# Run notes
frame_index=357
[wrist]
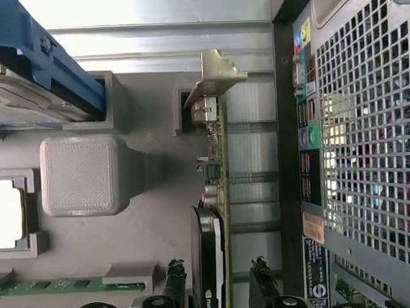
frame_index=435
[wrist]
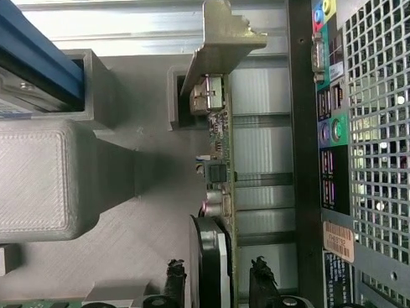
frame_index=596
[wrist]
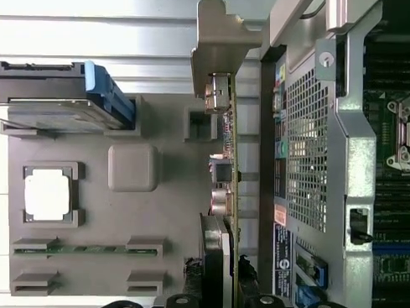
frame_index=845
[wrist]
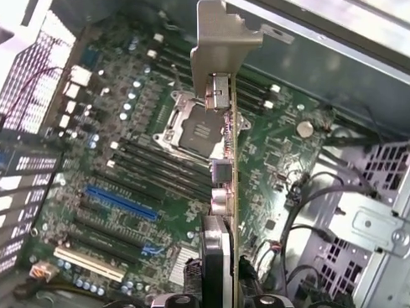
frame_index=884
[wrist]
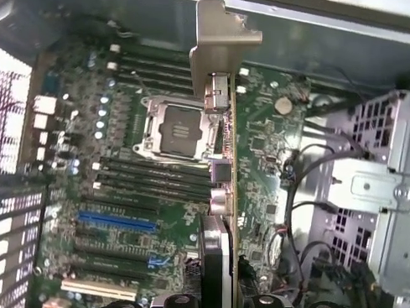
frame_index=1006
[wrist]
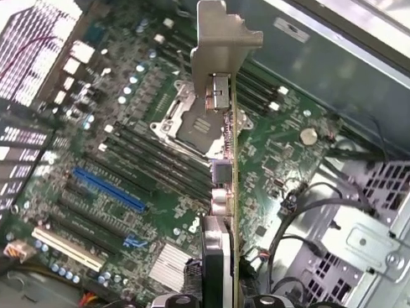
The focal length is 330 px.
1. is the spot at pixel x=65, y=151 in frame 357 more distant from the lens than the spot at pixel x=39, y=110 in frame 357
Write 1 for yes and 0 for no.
0
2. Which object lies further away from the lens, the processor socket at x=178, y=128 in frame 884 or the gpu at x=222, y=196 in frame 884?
The processor socket is further away.
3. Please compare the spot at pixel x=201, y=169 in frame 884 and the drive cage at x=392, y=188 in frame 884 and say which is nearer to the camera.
Going with the drive cage at x=392, y=188 in frame 884.
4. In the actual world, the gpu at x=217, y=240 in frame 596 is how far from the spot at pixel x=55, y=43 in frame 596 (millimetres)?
I'd say 301 mm.
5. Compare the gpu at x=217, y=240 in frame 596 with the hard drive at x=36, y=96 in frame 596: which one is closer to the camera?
The gpu is nearer.
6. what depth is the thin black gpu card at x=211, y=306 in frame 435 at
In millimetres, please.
I'd estimate 137 mm.
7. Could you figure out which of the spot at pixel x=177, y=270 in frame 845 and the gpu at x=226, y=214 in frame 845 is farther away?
The spot at pixel x=177, y=270 in frame 845, it's more distant.
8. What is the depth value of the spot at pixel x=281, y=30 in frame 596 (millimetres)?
266 mm.
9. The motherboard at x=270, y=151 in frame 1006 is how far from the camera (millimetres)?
About 386 mm from the camera.
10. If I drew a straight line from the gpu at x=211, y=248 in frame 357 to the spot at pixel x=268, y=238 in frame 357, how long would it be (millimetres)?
My estimate is 96 mm.
